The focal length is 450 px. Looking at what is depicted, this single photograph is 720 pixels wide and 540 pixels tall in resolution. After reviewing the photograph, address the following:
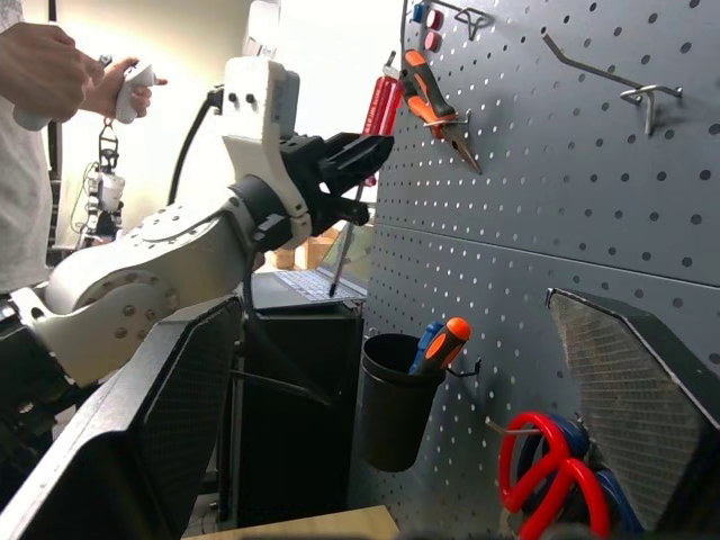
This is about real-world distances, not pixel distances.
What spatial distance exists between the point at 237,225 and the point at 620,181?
0.249 metres

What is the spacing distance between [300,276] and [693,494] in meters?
1.017

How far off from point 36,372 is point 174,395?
20.6 centimetres

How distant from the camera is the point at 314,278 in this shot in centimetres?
104.2

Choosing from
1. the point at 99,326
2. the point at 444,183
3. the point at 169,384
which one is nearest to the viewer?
the point at 169,384

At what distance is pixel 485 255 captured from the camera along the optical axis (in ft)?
1.352

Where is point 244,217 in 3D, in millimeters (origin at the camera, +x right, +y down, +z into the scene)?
(-72, -36, 285)

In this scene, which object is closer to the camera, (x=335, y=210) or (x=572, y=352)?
(x=572, y=352)

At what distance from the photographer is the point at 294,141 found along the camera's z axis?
316mm

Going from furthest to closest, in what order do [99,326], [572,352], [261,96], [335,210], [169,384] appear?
[335,210] → [261,96] → [99,326] → [572,352] → [169,384]

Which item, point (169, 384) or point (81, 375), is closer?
point (169, 384)

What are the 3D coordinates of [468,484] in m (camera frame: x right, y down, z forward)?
(0.110, 0.206, 0.428)

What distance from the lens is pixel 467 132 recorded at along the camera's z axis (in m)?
0.449

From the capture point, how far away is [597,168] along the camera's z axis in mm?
300

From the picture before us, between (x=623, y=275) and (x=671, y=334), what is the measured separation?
0.234 meters

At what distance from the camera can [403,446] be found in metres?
0.420

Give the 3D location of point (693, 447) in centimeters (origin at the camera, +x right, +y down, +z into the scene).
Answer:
(4.8, 2.5, 6.2)

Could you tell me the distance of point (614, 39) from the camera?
0.953 ft

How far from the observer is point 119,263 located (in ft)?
0.778

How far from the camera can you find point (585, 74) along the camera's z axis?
1.028ft

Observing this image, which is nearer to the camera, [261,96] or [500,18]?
[261,96]

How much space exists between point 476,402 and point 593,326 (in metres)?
0.354

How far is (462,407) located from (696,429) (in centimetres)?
39.8
